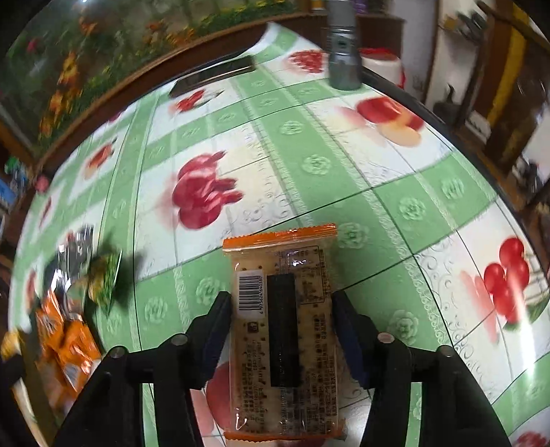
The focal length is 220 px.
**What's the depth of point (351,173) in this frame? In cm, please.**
about 16.5 cm

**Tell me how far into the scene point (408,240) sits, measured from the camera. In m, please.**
about 0.129 m

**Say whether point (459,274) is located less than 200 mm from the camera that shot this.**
yes

